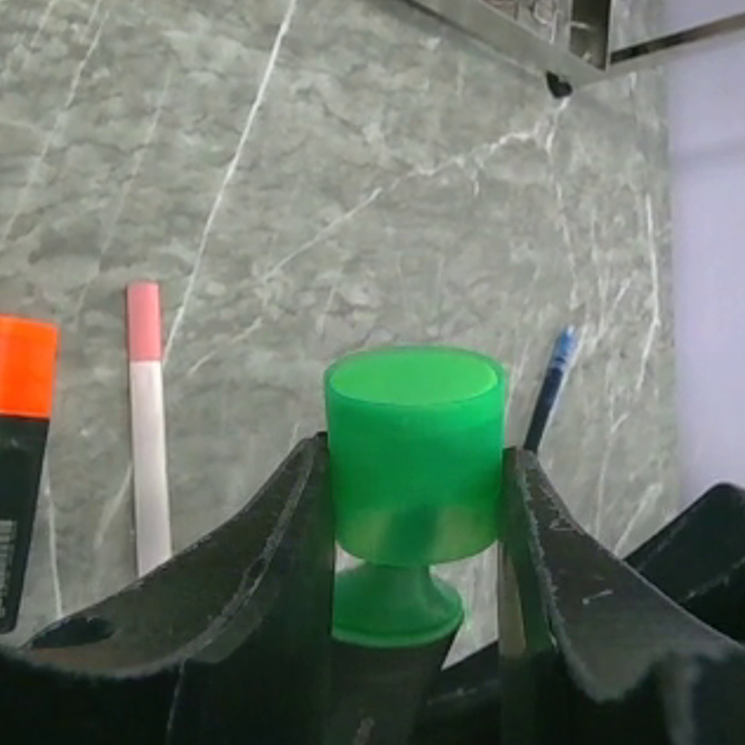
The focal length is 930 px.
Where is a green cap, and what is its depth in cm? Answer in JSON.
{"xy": [411, 411], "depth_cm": 12.8}
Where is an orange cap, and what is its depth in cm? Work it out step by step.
Position in the image: (20, 350)
Opposite edges: (9, 413), (18, 319)
Apparent size = √((18 − 9)² + (413 − 319)²) = 94 px
Real size ≈ 3.2 cm
Depth = focal length × real size / apparent size = 930 × 3.2 / 94 = 31.7 cm
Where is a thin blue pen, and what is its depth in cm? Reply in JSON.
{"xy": [564, 350], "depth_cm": 60.2}
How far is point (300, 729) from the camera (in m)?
0.10
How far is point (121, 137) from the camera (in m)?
0.36
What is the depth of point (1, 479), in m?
0.30
